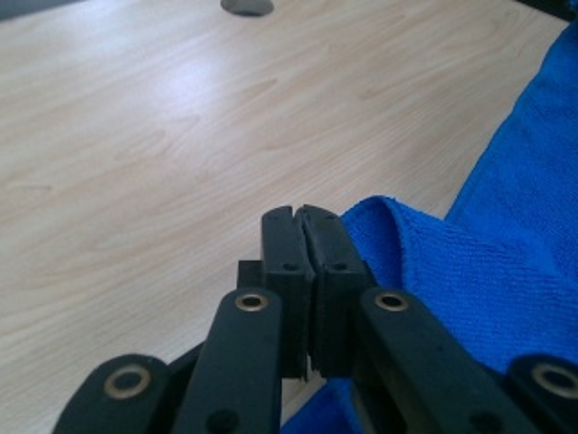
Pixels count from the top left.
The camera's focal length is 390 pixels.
Input: In terms of distance to the camera, which is greater: the surface at <457, 152> or the surface at <139, 263>?
Output: surface at <457, 152>
Input: Depth estimate for the surface at <459, 29>, please. [centimeters] Roughly is fine.
Output: 38
Input: distance camera the surface at <340, 299>
[centimeters] Roughly is fine.
Output: 8
